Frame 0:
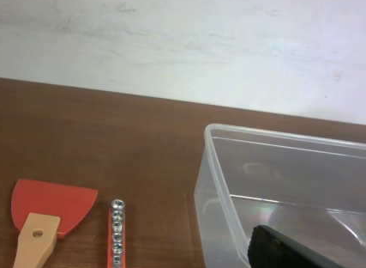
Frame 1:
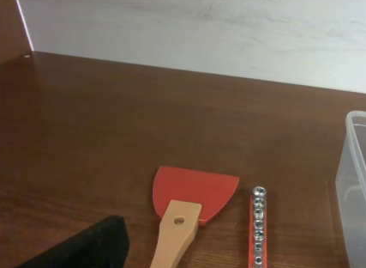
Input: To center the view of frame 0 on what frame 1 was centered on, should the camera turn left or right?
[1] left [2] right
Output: 1
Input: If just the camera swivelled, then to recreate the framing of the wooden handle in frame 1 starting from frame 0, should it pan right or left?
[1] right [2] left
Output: 2
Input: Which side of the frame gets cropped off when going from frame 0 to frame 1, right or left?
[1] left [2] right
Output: 2
